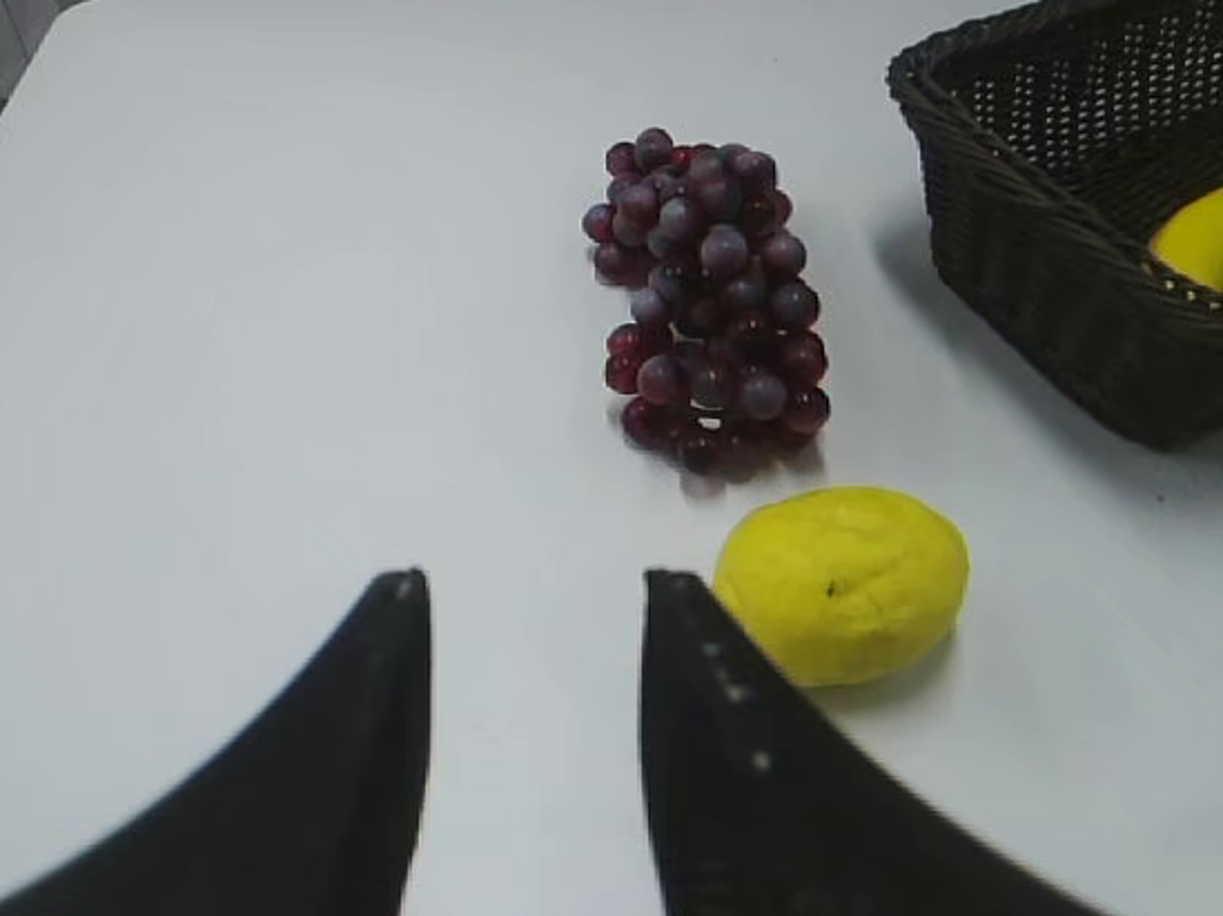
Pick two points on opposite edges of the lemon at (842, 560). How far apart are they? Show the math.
Physical size ≈ 6.0 cm
Endpoints: (842, 486), (842, 687)
Size in pixels = 687 - 486 = 201 px
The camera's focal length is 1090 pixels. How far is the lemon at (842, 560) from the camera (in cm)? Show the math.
Depth = focal length × physical size / size in pixels = 1090 × 6.0 / 201 = 32.5 cm
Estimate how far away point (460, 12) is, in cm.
65.1
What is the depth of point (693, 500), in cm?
40.2
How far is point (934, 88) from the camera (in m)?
0.415
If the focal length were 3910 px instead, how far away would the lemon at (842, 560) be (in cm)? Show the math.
Depth = focal length × physical size / size in pixels = 3910 × 6.0 / 201 = 116.7 cm
